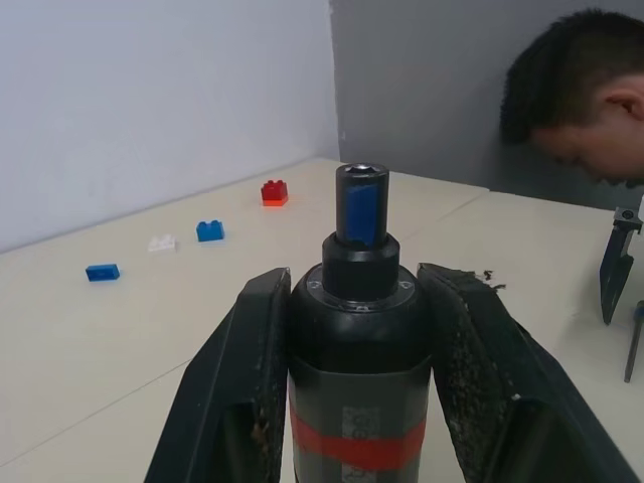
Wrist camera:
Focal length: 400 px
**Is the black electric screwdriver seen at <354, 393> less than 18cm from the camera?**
yep

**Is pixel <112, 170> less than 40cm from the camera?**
nope

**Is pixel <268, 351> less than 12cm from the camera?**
yep

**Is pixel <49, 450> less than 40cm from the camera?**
yep

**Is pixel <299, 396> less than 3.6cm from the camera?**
nope

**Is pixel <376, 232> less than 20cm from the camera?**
yep

